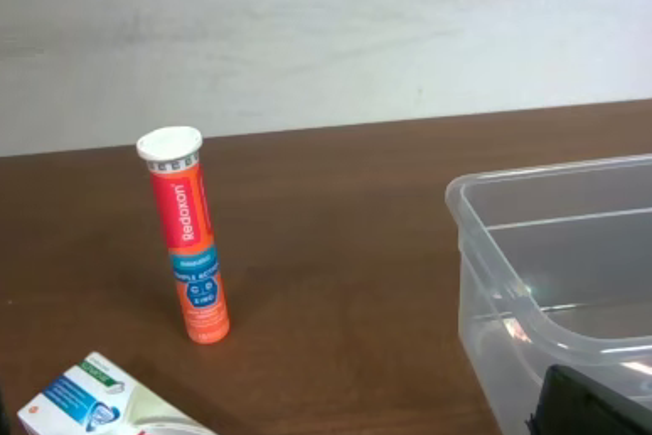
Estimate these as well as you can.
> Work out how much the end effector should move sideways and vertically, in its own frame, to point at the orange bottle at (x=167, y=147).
2.1 in left, then 0.9 in down
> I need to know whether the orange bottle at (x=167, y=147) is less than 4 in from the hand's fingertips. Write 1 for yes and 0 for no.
0
